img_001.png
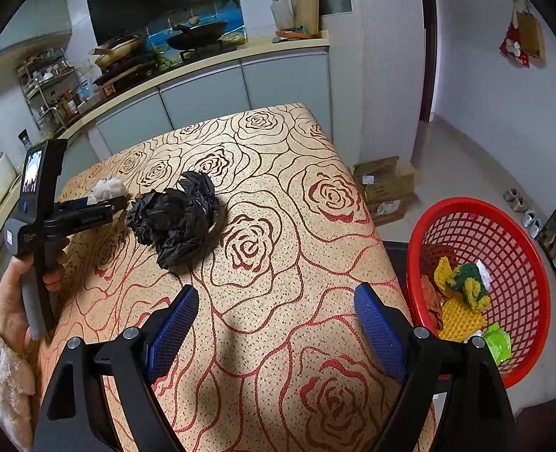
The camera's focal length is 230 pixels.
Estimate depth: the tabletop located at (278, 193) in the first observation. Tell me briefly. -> It's 9.0 inches away.
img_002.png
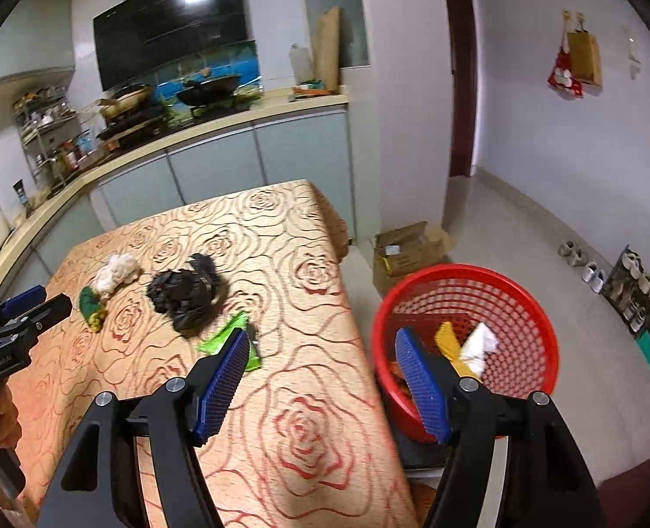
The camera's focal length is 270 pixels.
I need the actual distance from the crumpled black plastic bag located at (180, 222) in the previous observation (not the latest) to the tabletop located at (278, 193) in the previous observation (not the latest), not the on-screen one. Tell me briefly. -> Around 4.2 inches, point to point.
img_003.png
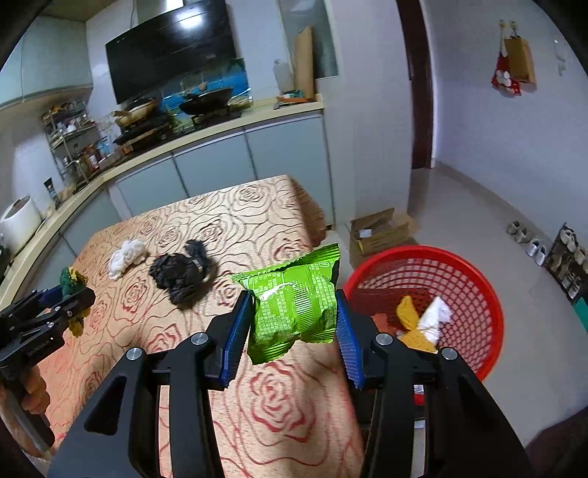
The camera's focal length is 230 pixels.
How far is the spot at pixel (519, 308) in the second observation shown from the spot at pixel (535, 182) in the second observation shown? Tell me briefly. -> 74.0 inches
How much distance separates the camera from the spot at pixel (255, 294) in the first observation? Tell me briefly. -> About 6.3 inches.
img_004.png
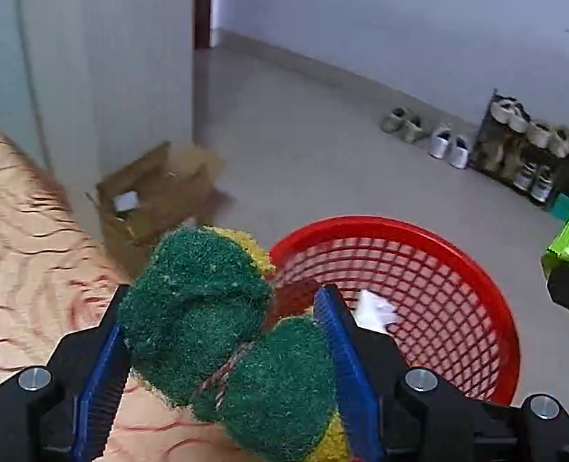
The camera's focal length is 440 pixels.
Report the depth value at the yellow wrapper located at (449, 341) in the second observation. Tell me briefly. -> It's 12.4 inches away.
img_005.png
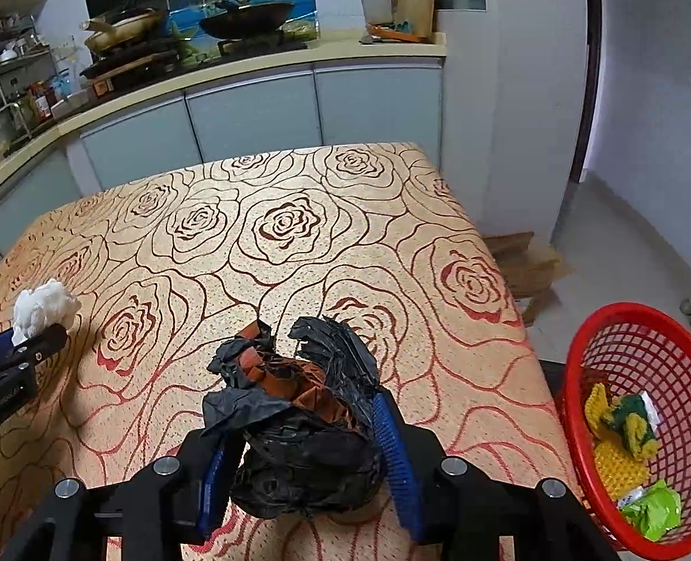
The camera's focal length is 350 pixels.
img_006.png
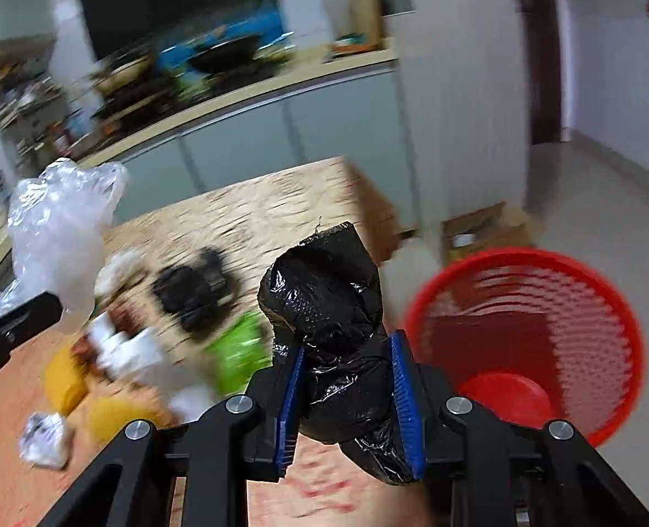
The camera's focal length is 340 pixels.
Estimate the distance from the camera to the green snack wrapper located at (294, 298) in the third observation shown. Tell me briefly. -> 4.0 inches.
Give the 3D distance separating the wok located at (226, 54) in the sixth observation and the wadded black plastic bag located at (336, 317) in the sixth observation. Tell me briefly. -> It comes to 48.5 inches.
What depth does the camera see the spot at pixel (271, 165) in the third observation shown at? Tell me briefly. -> Estimated at 41.9 inches.
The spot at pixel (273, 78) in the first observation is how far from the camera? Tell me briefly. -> I'd say 32.2 inches.
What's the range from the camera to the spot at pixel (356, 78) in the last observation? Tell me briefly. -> Roughly 38.5 inches from the viewpoint.
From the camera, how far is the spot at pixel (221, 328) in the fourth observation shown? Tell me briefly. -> That's 3.9 inches.
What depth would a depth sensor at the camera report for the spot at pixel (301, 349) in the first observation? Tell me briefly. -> Looks like 5.1 inches.
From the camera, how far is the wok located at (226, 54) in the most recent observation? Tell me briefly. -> Estimated at 39.8 inches.
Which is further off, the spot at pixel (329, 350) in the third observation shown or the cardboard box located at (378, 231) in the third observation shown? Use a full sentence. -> The cardboard box located at (378, 231) in the third observation shown is more distant.
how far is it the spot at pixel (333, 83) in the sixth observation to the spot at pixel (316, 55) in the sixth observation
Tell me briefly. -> Estimated: 15.4 inches.
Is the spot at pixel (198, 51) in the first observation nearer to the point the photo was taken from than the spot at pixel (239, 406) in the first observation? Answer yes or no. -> No.
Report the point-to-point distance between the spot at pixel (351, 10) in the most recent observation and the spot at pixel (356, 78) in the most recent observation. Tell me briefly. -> Around 21.9 inches.
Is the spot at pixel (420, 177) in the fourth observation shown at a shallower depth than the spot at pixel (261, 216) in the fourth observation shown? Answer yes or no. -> No.
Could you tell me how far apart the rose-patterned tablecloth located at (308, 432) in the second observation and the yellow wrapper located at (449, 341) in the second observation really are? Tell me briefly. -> Approximately 9.0 inches.
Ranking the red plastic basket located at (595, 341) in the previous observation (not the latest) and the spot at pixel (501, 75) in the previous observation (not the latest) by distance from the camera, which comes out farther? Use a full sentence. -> The spot at pixel (501, 75) in the previous observation (not the latest) is further away.
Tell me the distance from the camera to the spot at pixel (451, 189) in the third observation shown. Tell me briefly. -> Estimated at 61.8 inches.
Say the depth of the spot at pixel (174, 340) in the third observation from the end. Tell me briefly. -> The depth is 3.8 inches.
